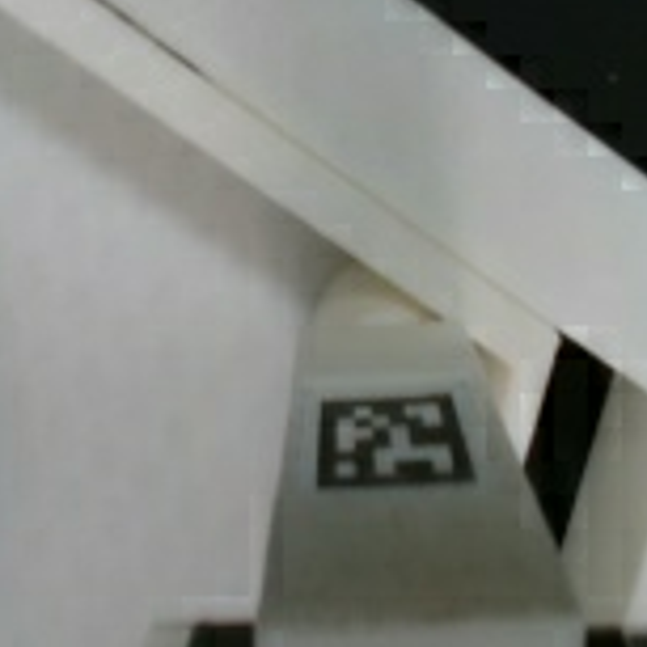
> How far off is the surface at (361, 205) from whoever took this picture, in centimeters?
12cm.
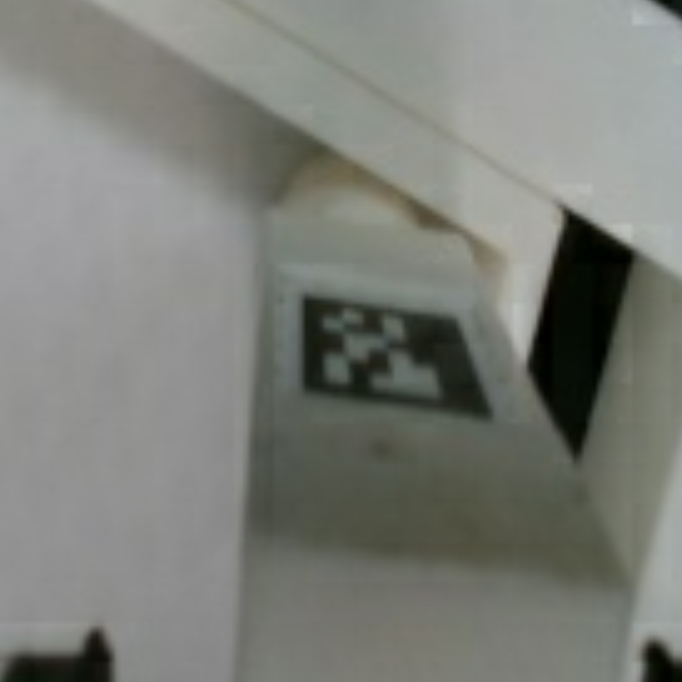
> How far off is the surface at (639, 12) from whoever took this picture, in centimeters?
12cm.
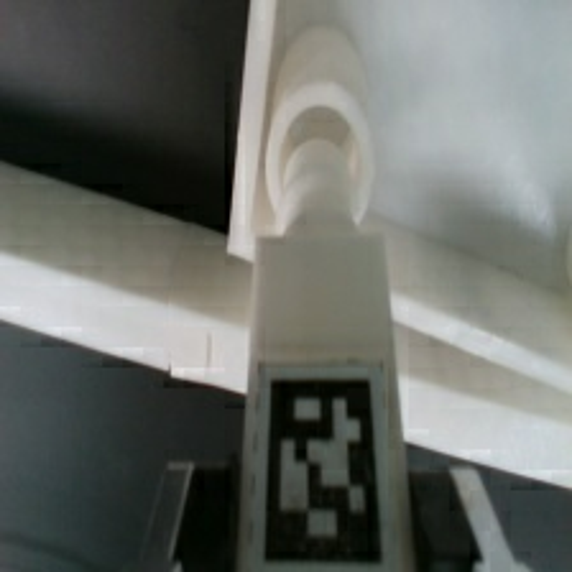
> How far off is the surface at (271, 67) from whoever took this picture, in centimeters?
14cm.
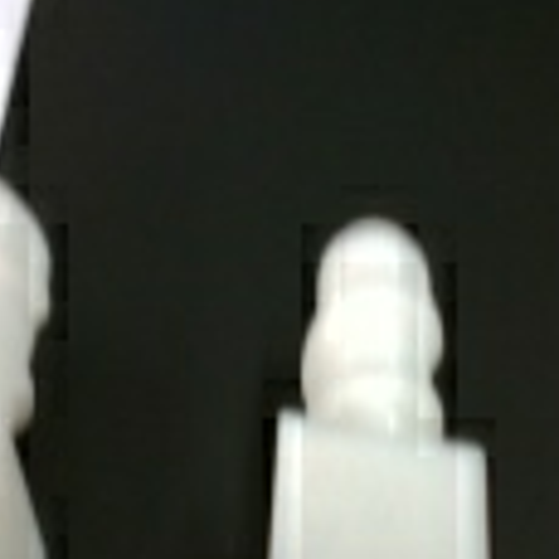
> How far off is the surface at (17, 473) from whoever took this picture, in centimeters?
12cm.
